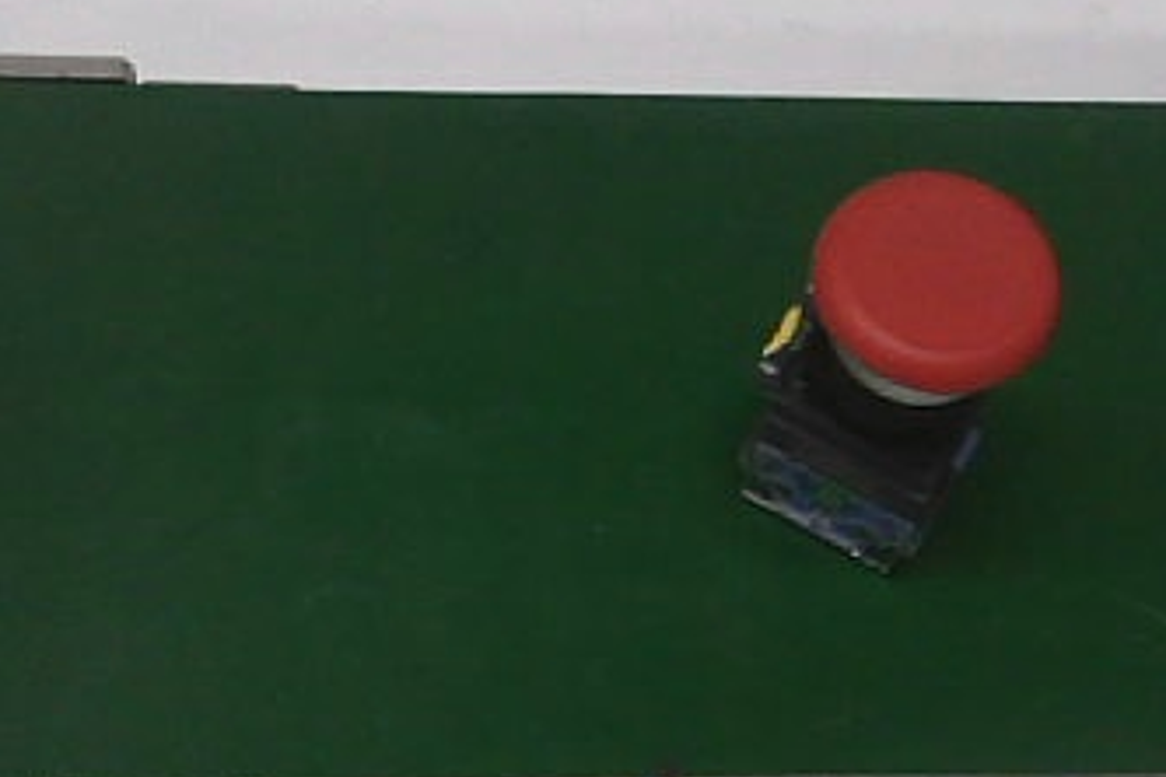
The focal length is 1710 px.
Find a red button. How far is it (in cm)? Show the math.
Pixel: (936, 271)
Edges: (814, 283), (1059, 283)
Size in pixels = 1059 - 814 = 245 px
Actual size: about 3.7 cm
Distance = focal length * actual size / size in pixels = 1710 * 3.7 / 245 = 25.8 cm
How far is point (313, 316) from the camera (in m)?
0.334
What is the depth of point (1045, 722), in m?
0.311
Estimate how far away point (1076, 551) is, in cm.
32.5
